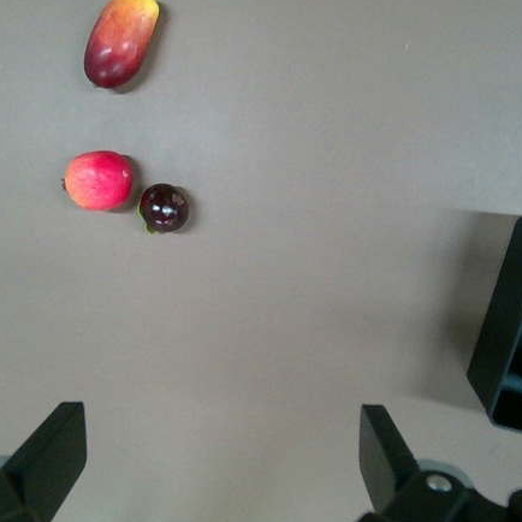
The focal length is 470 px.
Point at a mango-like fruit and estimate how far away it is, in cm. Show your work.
Location: (120, 36)
Endpoints: (94, 28), (146, 49)
Apparent size = sqrt((146 - 94)**2 + (49 - 28)**2) = 56 px
Actual size ~ 6.4 cm
Distance = focal length * actual size / apparent size = 470 * 6.4 / 56 = 53.7 cm
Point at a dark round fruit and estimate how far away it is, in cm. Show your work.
Location: (164, 207)
Endpoints: (152, 185), (175, 230)
Apparent size = sqrt((175 - 152)**2 + (230 - 185)**2) = 51 px
Actual size ~ 6.1 cm
Distance = focal length * actual size / apparent size = 470 * 6.1 / 51 = 56.2 cm
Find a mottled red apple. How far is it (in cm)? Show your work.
Location: (99, 175)
Endpoints: (63, 180), (131, 180)
Apparent size = 131 - 63 = 68 px
Actual size ~ 8.0 cm
Distance = focal length * actual size / apparent size = 470 * 8.0 / 68 = 55.3 cm
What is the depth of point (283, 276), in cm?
60.9
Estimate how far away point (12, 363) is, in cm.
66.9
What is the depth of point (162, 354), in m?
0.64
